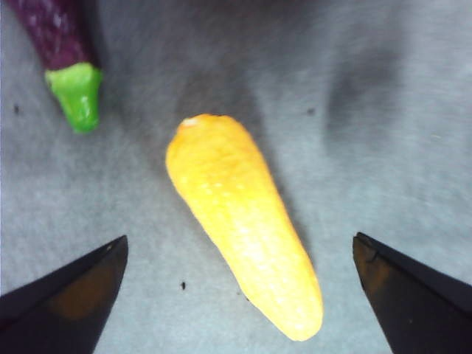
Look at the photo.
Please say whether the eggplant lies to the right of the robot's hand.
No.
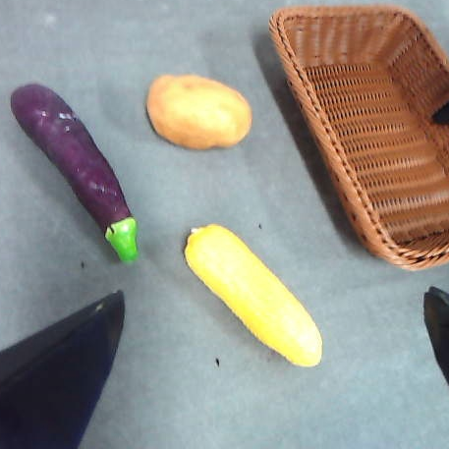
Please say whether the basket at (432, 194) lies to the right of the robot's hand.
Yes.
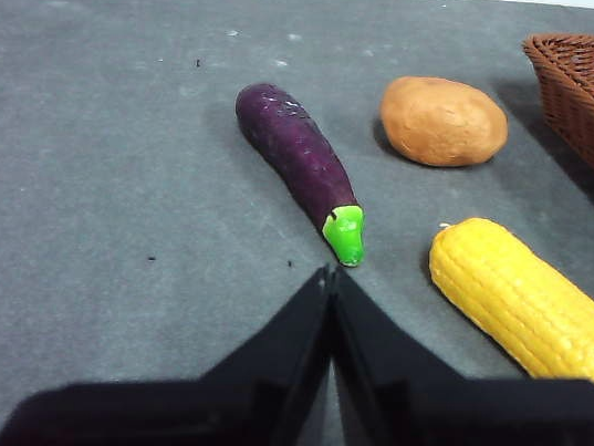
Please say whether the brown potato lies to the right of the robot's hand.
Yes.
